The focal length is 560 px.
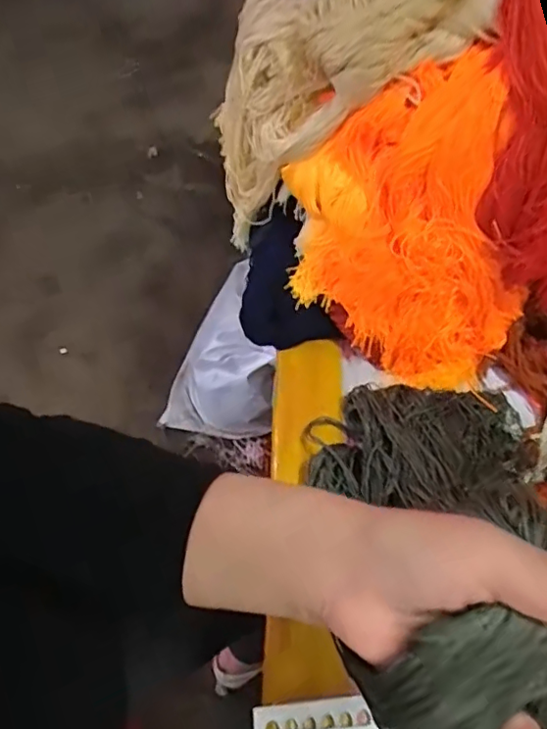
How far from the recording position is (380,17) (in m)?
0.454

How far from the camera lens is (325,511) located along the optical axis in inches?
10.05

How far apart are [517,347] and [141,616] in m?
0.433

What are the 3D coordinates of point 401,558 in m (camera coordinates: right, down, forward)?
(0.050, 0.076, 0.220)

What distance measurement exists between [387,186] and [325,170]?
0.208 ft

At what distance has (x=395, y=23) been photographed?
1.475 ft

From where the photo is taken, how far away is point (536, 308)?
0.557 m

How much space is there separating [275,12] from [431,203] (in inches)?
9.97

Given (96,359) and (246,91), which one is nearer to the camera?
(246,91)

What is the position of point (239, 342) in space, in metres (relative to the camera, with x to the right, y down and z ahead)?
(-0.064, -0.042, 1.061)

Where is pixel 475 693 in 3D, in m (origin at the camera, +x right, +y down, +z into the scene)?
(0.076, 0.123, 0.210)

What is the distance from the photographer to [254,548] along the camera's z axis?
0.258m

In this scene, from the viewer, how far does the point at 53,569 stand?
1.270ft

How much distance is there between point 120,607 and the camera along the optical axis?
1.356ft

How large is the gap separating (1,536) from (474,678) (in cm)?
29.3

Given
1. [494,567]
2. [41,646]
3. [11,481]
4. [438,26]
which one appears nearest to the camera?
[494,567]

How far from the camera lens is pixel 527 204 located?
1.515 feet

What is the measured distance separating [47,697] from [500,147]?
0.537m

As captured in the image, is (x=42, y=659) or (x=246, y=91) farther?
(x=246, y=91)

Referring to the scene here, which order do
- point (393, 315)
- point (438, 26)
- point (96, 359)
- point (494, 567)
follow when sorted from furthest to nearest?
point (96, 359)
point (393, 315)
point (438, 26)
point (494, 567)

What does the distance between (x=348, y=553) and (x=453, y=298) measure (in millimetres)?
350

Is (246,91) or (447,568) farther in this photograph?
(246,91)

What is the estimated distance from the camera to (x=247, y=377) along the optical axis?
3.428ft
